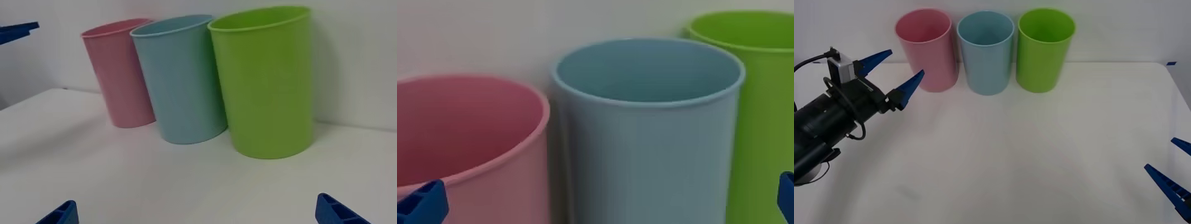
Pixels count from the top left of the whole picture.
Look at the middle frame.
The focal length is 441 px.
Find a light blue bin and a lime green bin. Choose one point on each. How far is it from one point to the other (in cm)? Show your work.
Light blue bin: pixel (645, 175), depth ≈ 33.6 cm
Lime green bin: pixel (769, 113), depth ≈ 44.3 cm
Gap across the image ≈ 13.7 cm
Depth gap = 44.3 - 33.6 = 10.7 cm
Distance = √(gap across the image² + depth gap²) = √(13.7² + 10.7²) = 17.4 cm
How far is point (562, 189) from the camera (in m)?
0.474
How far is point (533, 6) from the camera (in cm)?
41.0
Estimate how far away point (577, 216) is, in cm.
39.5
